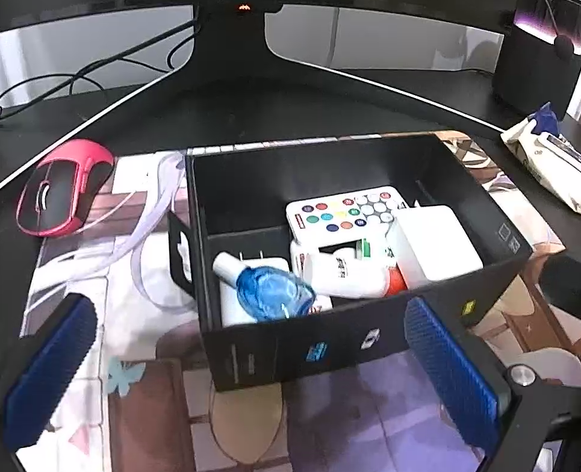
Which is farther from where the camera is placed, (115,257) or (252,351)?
(115,257)

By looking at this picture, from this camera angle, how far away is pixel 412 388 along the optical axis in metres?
0.20

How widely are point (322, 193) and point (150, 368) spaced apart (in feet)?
0.52

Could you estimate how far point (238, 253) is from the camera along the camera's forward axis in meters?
0.25

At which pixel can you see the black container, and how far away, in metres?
[362,330], 0.167 metres

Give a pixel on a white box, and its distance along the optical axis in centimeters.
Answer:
(434, 240), 21.4 centimeters

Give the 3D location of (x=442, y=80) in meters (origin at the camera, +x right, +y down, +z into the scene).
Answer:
(0.247, -0.234, 0.511)

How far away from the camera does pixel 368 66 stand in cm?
52.5

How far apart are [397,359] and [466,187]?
0.379ft

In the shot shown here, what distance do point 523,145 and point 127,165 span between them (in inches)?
16.20

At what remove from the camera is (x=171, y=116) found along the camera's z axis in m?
0.38

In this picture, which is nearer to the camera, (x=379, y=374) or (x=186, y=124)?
(x=379, y=374)

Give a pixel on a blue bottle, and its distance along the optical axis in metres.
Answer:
(272,291), 0.185 metres

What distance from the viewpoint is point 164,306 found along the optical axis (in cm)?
22.0

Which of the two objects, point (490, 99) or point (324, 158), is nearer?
point (324, 158)

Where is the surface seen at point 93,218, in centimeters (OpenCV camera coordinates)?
(-15.6, -1.1, 26.5)

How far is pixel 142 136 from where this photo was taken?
0.35m

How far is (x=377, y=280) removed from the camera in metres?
0.21

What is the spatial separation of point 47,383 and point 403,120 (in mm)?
416

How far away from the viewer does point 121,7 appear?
0.22 metres

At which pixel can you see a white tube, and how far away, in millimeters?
(344,270), 208 millimeters

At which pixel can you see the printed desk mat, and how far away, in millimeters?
[314, 451], 169 millimeters
